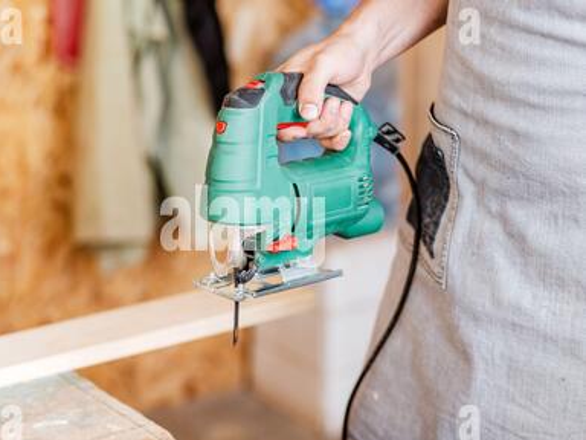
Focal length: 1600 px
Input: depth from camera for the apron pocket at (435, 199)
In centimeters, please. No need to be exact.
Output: It's 143 cm away.
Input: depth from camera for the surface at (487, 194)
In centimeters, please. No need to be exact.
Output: It's 137 cm away.
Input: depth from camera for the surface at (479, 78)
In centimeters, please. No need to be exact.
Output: It's 135 cm away.
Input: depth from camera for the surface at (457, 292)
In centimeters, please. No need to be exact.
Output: It's 140 cm away.
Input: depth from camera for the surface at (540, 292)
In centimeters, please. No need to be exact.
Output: It's 134 cm away.
